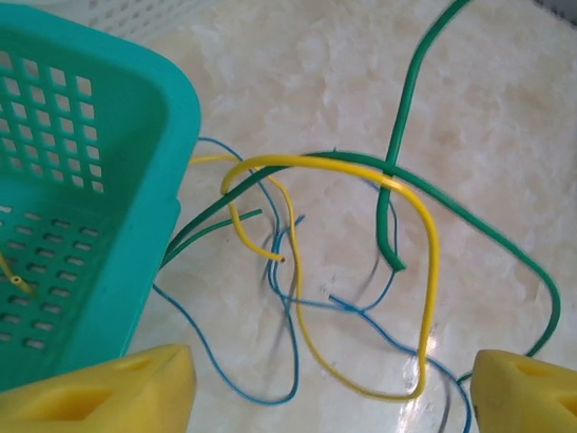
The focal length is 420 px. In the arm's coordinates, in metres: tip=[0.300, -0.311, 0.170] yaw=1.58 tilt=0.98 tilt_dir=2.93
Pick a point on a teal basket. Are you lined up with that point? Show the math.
Teal basket: pixel (99, 113)
Where the gripper would land if it went straight down: (246, 406)
Error right in the picture ≈ -0.087 m
Error up in the picture ≈ 0.114 m
Picture right, in the arm's axes = (cos(yaw), sin(yaw)) = (cos(1.58), sin(1.58)) = (-0.009, 1.000)
Picture up, in the arm's axes = (-sin(yaw), cos(yaw)) = (-1.000, -0.009)
Move = error right × picture right + error up × picture up = -0.087 × (-0.009, 1.000) + 0.114 × (-1.000, -0.009) = (-0.113, -0.088) m
New position = tip + move = (0.300, -0.311) + (-0.113, -0.088) = (0.187, -0.399) m
Distance to move = √((-0.113)² + (-0.088)²) = 0.143 m
Lined up (within 0.02 m)? 0.143 ≥ 0.02, so no
